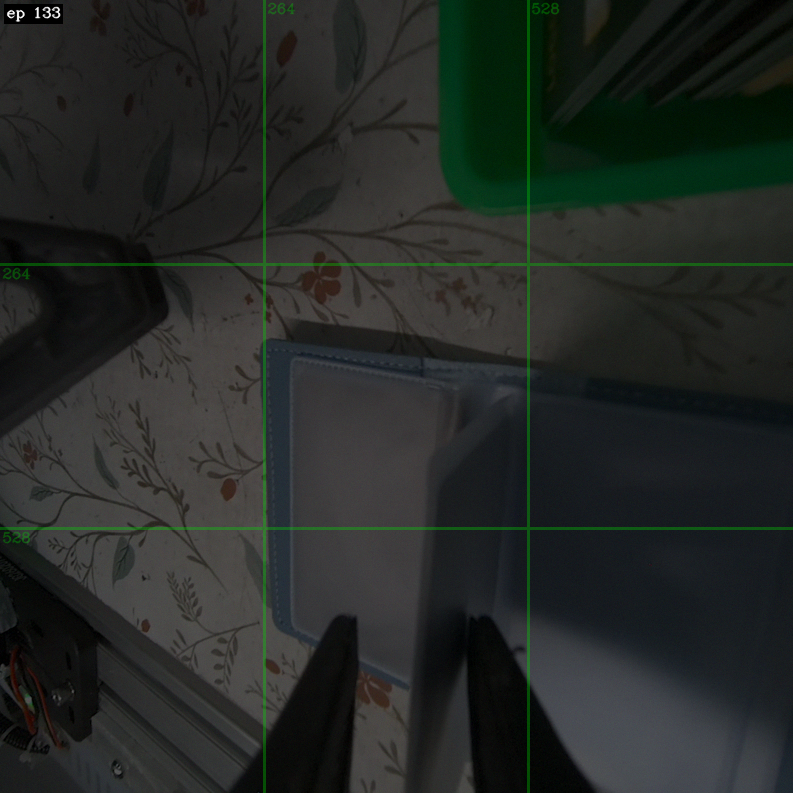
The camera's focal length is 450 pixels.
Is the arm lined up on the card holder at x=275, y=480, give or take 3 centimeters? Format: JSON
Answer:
{"estimate": false}
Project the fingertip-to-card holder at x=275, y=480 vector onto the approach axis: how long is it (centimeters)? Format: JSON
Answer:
{"estimate_cm": 6.4}
